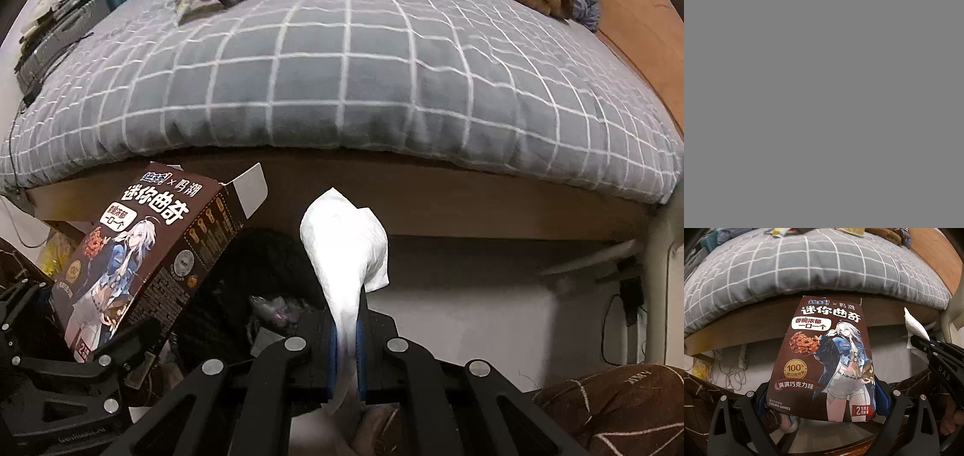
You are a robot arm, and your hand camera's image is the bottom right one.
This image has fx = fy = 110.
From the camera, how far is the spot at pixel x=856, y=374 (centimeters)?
around 8.3 cm

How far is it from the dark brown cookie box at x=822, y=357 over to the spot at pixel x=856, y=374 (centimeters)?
around 3.2 cm

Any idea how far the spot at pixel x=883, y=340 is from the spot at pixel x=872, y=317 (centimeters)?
around 44.8 cm

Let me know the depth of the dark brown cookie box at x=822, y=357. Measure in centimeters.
around 9.0 cm

